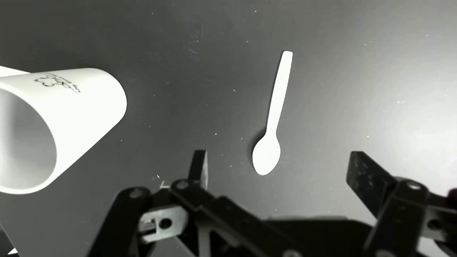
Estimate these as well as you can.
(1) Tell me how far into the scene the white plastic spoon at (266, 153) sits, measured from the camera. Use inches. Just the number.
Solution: 12.2
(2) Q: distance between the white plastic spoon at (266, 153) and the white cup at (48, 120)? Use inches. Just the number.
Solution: 8.5
